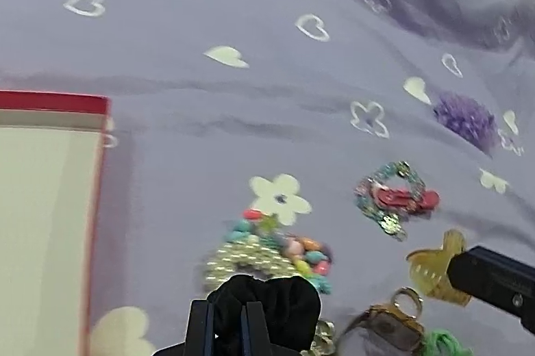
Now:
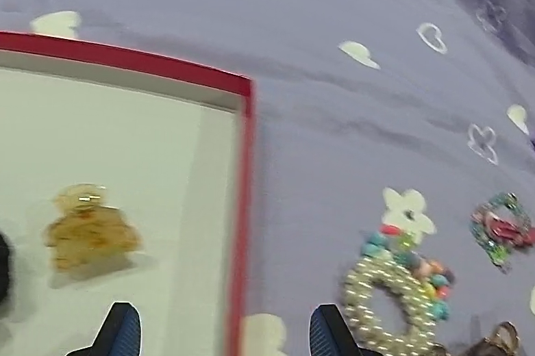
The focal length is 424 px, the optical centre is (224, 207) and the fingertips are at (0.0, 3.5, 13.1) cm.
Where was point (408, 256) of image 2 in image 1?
[275, 237]
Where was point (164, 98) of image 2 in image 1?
[37, 129]
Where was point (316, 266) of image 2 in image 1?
[178, 259]
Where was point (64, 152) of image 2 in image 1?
out of view
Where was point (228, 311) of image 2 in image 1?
[85, 307]
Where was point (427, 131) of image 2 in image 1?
[300, 117]
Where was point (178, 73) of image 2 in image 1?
[46, 104]
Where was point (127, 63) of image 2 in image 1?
[3, 103]
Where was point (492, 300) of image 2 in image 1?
[386, 268]
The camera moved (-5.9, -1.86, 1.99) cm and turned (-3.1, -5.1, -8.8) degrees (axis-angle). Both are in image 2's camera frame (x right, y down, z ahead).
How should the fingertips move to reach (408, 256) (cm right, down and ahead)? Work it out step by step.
In image 1: (275, 237)
Lens distortion: too large to triangulate
Depth by eye ~ 23.8 cm
Right of the camera ~ 11.2 cm
Down from the camera ~ 3.0 cm
From the fingertips = (right, down, depth) - fingertips = (11.2, 3.0, 23.8) - (0.0, 3.5, 13.1) = (11.2, -0.5, 10.7) cm
Between the fingers? no
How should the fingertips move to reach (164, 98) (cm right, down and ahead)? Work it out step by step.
In image 1: (37, 129)
Lens distortion: too large to triangulate
Depth by eye ~ 27.0 cm
Right of the camera ~ -3.9 cm
Down from the camera ~ -7.1 cm
From the fingertips = (right, down, depth) - fingertips = (-3.9, -7.1, 27.0) - (0.0, 3.5, 13.1) = (-3.9, -10.6, 13.9) cm
Between the fingers? no
